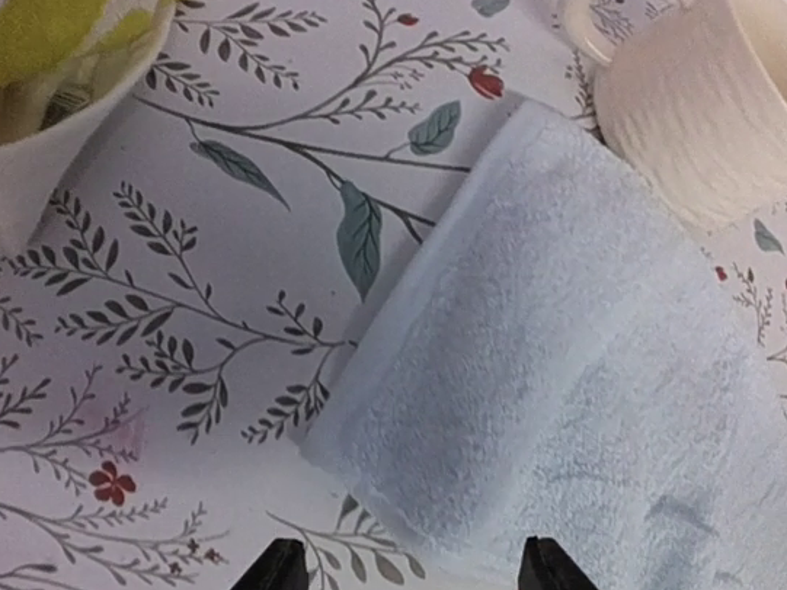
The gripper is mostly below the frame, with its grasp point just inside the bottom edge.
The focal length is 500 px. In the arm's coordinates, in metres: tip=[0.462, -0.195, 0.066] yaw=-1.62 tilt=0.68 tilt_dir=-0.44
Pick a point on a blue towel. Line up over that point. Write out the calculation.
Blue towel: at (557, 380)
Going straight down, the gripper lands at: (360, 506)
Offset right in the image ≈ 0.067 m
Offset up in the image ≈ 0.040 m
Image right, in the arm's axes = (cos(yaw), sin(yaw)) = (cos(-1.62), sin(-1.62)) = (-0.049, -0.999)
Image up, in the arm's axes = (-sin(yaw), cos(yaw)) = (0.999, -0.049)
Move = offset right · image right + offset up · image up = 0.067 · (-0.049, -0.999) + 0.040 · (0.999, -0.049) = (0.037, -0.069) m
New position = tip + move = (0.462, -0.195) + (0.037, -0.069) = (0.499, -0.264) m
Distance to move = √(0.037² + (-0.069)²) = 0.078 m
Lined up to begin with (within 0.02 m)? 0.078 ≥ 0.02, so no
